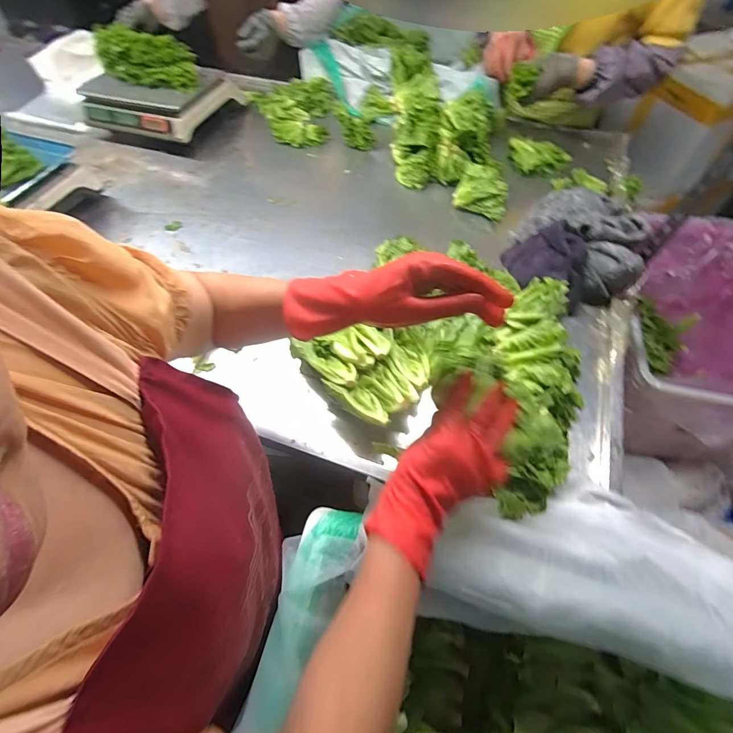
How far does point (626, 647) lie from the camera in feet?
1.24

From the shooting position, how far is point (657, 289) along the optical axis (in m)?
1.24

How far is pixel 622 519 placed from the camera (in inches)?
18.65

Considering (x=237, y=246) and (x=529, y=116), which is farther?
(x=529, y=116)

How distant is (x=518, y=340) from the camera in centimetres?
58.0

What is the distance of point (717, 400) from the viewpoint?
2.582 feet

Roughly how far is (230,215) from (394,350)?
55.6 centimetres

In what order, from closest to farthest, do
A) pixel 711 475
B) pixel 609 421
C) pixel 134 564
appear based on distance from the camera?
pixel 134 564 < pixel 609 421 < pixel 711 475

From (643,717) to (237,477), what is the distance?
48.4 centimetres

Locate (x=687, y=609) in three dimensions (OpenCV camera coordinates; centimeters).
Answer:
(31.8, 24.1, 37.5)

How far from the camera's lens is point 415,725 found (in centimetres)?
44.9

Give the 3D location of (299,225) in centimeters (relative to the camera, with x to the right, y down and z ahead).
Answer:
(-15.1, -31.7, 84.7)

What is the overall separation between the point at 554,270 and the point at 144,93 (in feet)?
3.76

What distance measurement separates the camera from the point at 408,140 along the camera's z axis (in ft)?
2.98

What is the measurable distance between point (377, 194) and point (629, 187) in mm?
581

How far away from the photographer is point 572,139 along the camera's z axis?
3.333 ft

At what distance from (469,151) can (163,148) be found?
820 mm

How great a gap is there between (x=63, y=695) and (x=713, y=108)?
1.96m

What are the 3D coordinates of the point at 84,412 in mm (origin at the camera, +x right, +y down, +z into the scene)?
(-160, 26, 215)

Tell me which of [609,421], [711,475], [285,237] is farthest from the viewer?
[711,475]

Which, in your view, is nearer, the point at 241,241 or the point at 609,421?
the point at 609,421

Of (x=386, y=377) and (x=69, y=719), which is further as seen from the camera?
(x=386, y=377)

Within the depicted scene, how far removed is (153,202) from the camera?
92.8cm
